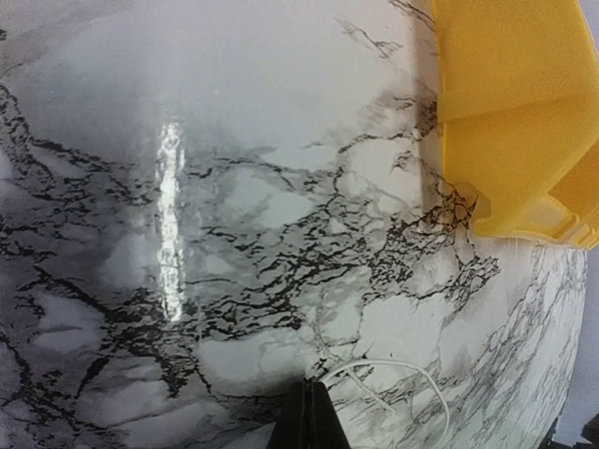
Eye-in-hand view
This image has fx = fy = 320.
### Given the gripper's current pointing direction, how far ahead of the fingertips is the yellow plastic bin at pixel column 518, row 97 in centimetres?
4.4

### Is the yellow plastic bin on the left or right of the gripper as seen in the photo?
right

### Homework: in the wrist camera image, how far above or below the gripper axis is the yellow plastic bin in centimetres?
up by 9.4

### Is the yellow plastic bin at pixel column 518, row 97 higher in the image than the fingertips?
yes

